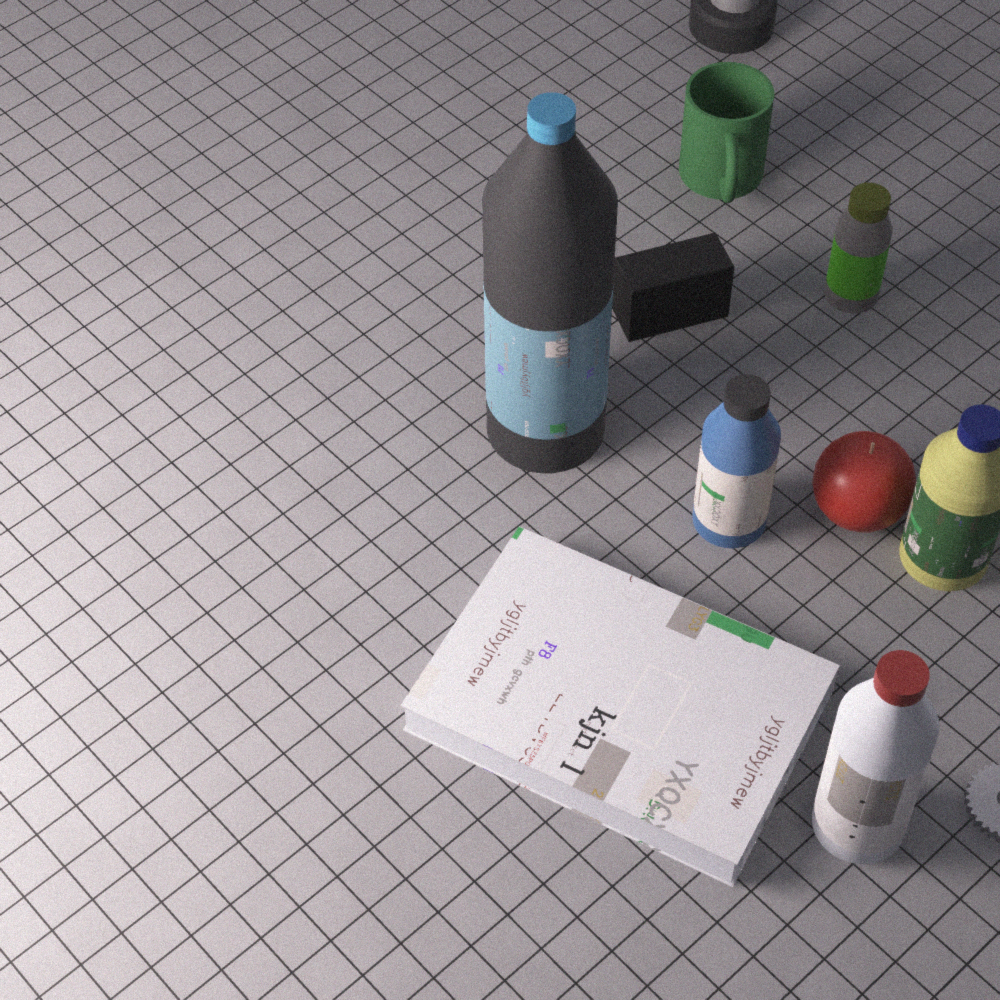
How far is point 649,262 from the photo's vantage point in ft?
4.840

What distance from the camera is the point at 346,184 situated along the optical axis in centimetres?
160.9

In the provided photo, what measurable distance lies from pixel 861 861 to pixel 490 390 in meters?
0.416

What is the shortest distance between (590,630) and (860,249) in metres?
0.378

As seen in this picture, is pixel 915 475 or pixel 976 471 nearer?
pixel 976 471

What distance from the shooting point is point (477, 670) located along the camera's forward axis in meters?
1.290

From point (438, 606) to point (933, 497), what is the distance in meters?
0.344

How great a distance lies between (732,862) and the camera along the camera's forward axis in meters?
1.206

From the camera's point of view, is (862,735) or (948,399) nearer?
(862,735)

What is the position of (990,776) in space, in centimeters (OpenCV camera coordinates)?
(31.7, 17.9, 126.8)

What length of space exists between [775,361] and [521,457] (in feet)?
0.721

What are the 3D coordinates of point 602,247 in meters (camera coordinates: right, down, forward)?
(0.066, -0.163, 1.263)

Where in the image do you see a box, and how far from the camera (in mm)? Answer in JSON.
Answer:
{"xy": [672, 287], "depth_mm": 1468}

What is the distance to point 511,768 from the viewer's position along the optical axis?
126.6cm

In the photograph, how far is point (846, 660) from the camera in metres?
1.331

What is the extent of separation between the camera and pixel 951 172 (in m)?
1.612

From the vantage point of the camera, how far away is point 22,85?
5.524 ft
